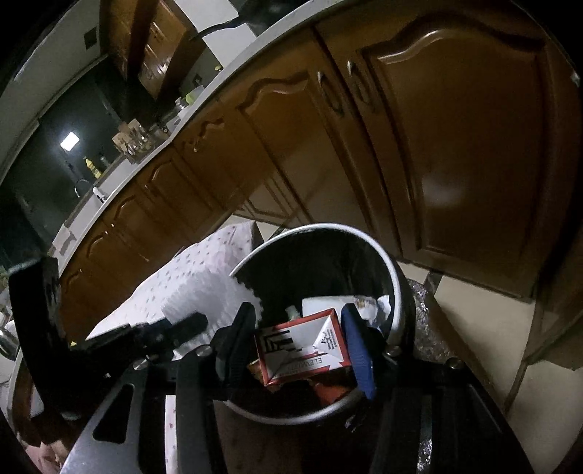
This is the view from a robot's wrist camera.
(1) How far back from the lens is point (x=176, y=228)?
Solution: 1388 mm
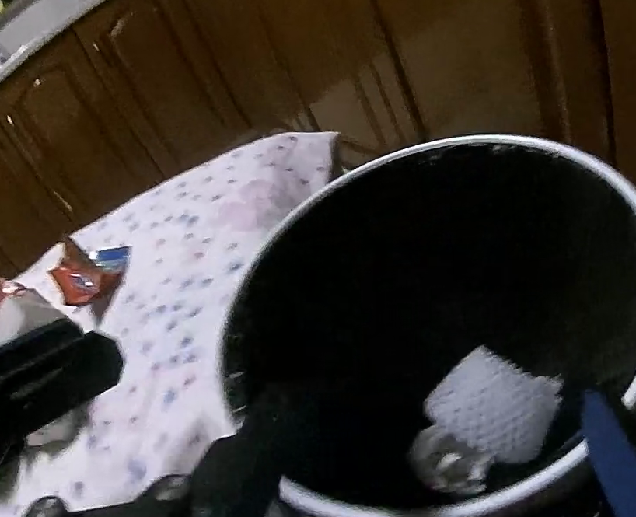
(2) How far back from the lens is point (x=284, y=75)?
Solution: 1111 mm
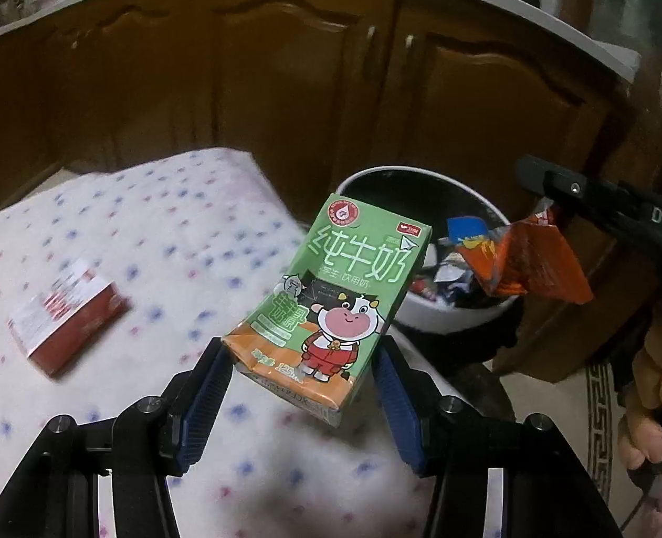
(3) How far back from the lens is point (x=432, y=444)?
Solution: 66 mm
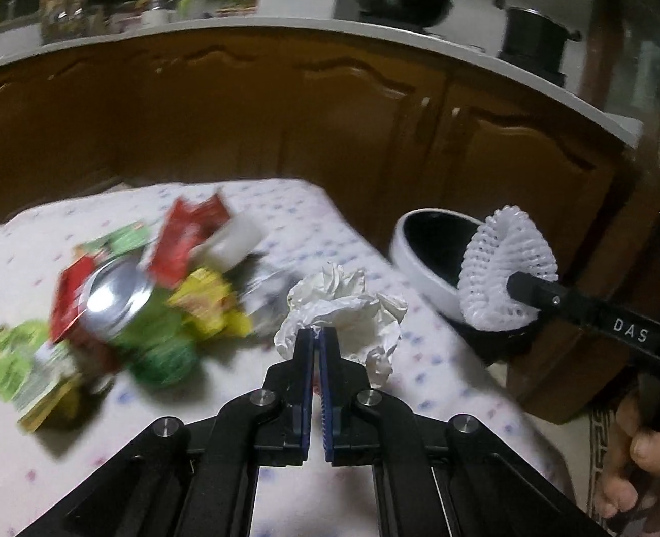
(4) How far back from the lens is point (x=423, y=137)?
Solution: 668 mm
